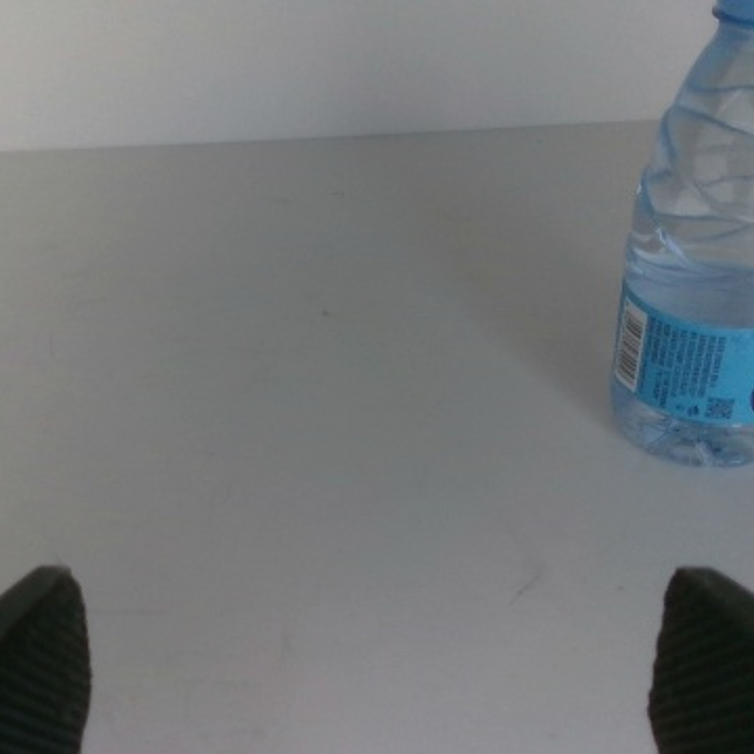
(1) Which way is the bottle at (736, 216) from the fingertips, left or right, and how far? In m, please.
Solution: 0.116 m to the right
(2) Please estimate how far the bottle at (736, 216) lies ahead of the gripper tips along its pointing axis. In m, please.
Solution: 0.184 m
(3) In image space from the wrist cam, does the gripper go up or down toward the bottle at (736, 216)?
Solution: up
